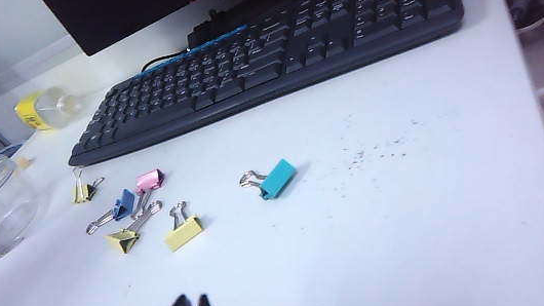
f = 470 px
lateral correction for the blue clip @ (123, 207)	Left: 96 millimetres.
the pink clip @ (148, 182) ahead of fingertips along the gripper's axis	256 millimetres.
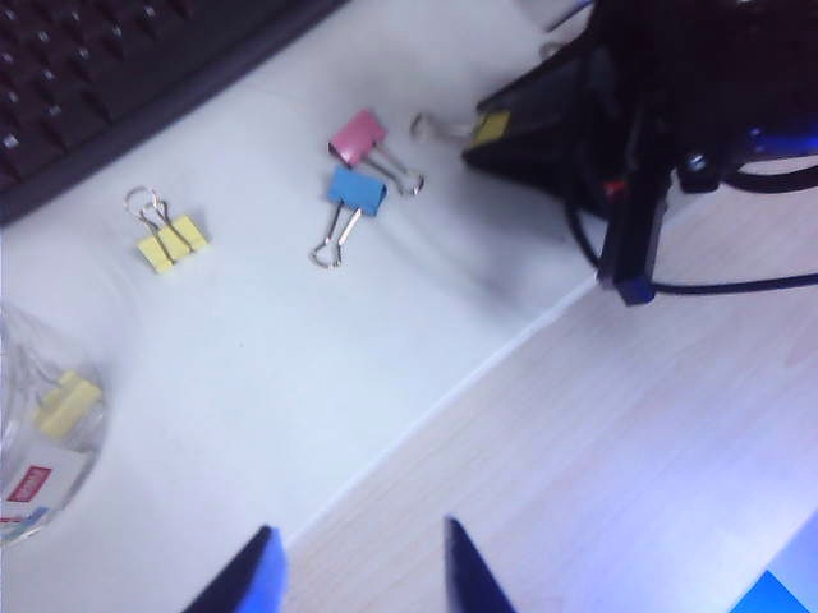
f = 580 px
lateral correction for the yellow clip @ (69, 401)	Left: 130 millimetres.
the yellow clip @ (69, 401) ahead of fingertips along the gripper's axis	117 millimetres.
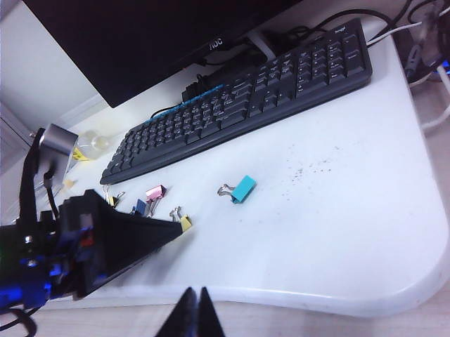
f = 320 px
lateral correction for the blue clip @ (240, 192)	Right: 15 millimetres.
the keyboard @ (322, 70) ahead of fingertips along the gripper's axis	309 millimetres.
